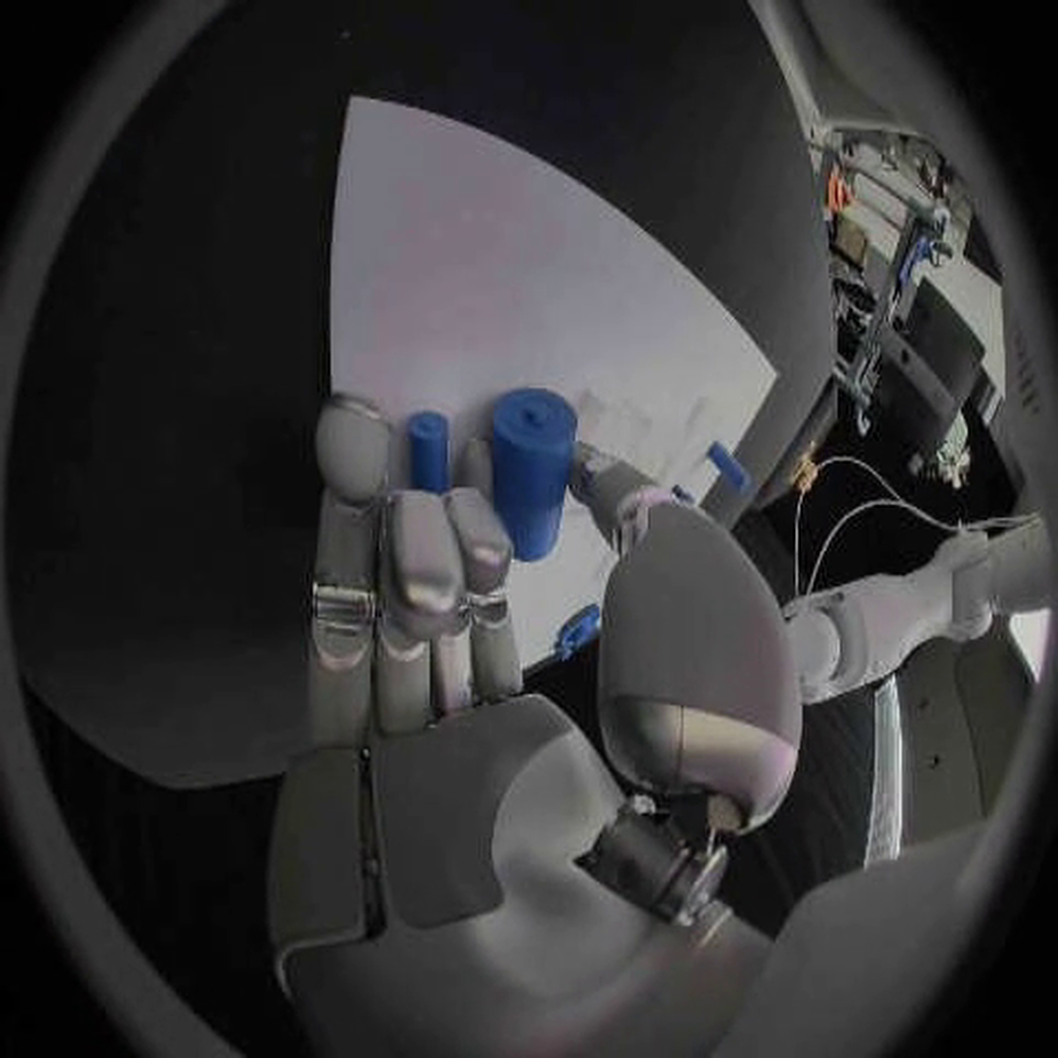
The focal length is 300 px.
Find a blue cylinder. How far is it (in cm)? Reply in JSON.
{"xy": [534, 430], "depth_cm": 10.4}
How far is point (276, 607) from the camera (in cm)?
12.0
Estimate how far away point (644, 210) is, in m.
0.087
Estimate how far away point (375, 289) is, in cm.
6.9
